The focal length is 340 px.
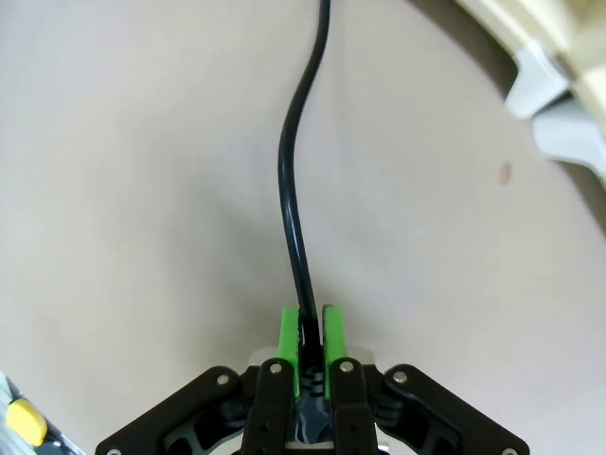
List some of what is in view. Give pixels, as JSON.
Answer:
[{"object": "cable", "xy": [288, 191]}]

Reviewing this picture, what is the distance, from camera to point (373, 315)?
19.9 cm

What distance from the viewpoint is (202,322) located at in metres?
0.19

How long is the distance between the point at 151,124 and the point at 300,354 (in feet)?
0.50

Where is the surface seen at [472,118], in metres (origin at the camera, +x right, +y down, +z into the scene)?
(0.111, -0.076, 0.199)

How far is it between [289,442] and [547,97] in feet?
0.77

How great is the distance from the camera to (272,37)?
18.5 centimetres

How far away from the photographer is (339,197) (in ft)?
0.64

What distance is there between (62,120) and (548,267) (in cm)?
35.5

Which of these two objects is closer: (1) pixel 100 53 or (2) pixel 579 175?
(1) pixel 100 53

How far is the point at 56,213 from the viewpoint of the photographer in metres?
0.18

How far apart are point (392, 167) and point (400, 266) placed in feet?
0.19

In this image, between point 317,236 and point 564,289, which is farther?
point 564,289

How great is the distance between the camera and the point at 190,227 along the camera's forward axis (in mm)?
186

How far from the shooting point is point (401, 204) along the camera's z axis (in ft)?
0.65

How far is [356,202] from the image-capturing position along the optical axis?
0.639 ft

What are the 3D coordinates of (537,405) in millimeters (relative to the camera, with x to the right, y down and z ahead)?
(198, 144, 218)
